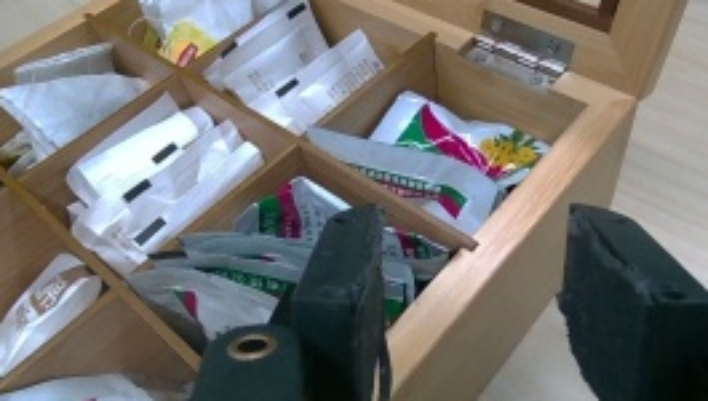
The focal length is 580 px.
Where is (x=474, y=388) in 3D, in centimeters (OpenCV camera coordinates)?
(4.1, 6.4, 19.3)

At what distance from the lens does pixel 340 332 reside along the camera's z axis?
7.3 centimetres

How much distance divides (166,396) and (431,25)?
16.0cm

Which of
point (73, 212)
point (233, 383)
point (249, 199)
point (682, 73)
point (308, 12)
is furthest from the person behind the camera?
point (682, 73)

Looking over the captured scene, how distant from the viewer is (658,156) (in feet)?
0.85

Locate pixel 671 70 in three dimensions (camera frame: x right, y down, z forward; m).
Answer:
(0.170, -0.069, 0.292)

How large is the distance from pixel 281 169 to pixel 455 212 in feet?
0.19

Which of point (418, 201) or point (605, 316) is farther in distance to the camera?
point (418, 201)

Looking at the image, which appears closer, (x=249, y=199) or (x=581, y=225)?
(x=581, y=225)

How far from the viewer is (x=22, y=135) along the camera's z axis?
9.82 inches

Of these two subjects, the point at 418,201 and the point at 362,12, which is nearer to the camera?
the point at 418,201

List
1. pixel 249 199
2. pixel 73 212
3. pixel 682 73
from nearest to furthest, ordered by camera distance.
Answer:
pixel 249 199 < pixel 73 212 < pixel 682 73

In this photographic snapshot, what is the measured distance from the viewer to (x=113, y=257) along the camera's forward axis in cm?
20.2

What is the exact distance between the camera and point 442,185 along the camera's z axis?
0.593ft

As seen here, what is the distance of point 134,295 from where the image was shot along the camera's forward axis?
0.552 feet

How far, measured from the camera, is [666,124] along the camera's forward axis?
10.63 inches

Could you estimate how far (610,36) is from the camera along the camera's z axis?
0.600 feet

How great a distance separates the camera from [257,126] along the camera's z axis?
20.6 cm

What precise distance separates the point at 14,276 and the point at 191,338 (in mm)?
88

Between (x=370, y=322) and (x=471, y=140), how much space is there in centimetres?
13.5

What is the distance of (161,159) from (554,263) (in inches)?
5.80

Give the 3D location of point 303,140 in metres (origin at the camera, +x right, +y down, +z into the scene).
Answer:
(-0.016, -0.020, 0.194)
